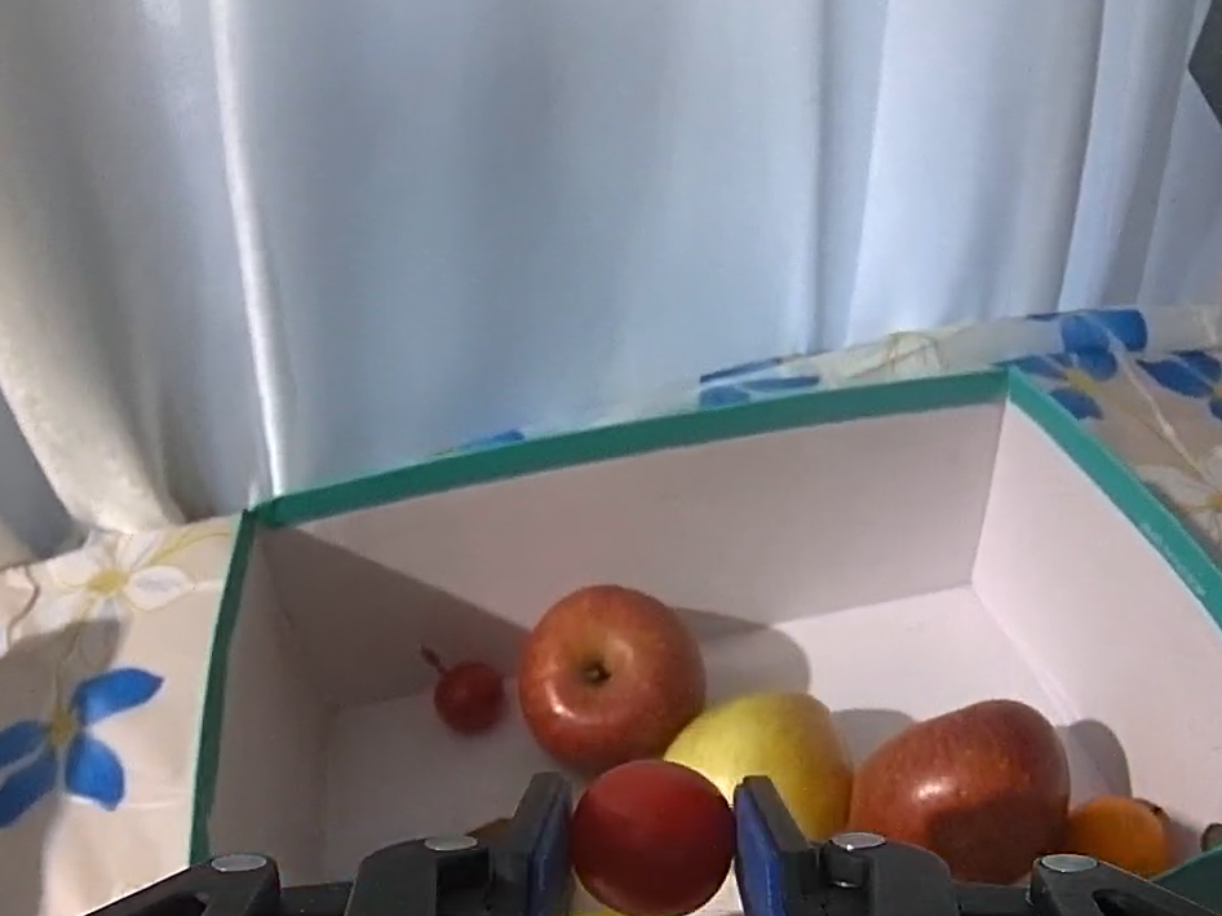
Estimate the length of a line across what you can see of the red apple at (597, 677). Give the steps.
Real size ≈ 6.2 cm
Edge pixels: (520, 700), (697, 649)
Apparent size = √((697 - 520)² + (700 - 649)²) = 184 px
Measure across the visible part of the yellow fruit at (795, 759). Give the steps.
Real size ≈ 5.2 cm
Edge pixels: (701, 713), (852, 787)
Apparent size = √((852 - 701)² + (787 - 713)²) = 168 px
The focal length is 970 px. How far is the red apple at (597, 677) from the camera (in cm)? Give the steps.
Depth = focal length × real size / apparent size = 970 × 6.2 / 184 = 32.7 cm
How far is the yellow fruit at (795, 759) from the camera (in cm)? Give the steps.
Depth = focal length × real size / apparent size = 970 × 5.2 / 168 = 30.0 cm
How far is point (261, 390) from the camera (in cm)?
44.6
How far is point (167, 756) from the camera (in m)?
0.363
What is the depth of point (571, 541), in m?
0.349
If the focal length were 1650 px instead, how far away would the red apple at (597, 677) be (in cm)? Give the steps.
Depth = focal length × real size / apparent size = 1650 × 6.2 / 184 = 55.6 cm
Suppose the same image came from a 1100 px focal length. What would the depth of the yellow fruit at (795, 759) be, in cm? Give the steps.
Depth = focal length × real size / apparent size = 1100 × 5.2 / 168 = 34.0 cm
